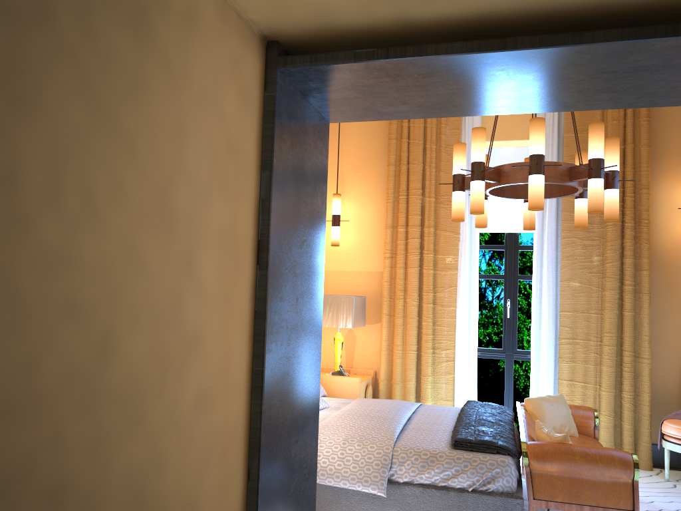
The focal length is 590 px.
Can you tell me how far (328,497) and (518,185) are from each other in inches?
96.5

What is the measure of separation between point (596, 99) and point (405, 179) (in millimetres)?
3831

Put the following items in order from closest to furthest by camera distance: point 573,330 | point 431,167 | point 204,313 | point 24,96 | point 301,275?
point 24,96 < point 204,313 < point 301,275 < point 573,330 < point 431,167

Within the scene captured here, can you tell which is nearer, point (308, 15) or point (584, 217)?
point (308, 15)

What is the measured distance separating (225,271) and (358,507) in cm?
237

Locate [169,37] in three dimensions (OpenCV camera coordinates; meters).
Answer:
(-0.39, -0.52, 1.33)

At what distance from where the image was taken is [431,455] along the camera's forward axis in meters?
3.43

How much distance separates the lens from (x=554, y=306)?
5.45 metres

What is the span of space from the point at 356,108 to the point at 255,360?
1016mm

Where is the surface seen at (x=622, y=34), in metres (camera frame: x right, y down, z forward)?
(0.75, -0.62, 1.58)

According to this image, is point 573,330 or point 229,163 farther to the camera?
point 573,330

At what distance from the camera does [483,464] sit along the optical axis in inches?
132

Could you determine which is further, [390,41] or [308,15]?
[390,41]

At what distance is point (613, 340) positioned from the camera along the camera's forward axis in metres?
5.22

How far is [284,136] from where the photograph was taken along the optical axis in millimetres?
1922

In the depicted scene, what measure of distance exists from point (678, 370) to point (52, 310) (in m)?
5.59

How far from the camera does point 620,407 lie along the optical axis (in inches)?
207

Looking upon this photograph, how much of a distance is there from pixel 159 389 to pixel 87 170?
0.51 metres

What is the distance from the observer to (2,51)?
0.89 meters

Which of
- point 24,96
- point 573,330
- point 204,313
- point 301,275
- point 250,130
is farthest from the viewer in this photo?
point 573,330

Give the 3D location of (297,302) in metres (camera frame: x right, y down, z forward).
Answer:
(-0.15, 0.12, 2.07)

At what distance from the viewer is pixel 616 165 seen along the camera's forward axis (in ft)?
11.0

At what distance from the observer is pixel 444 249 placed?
5.73 m
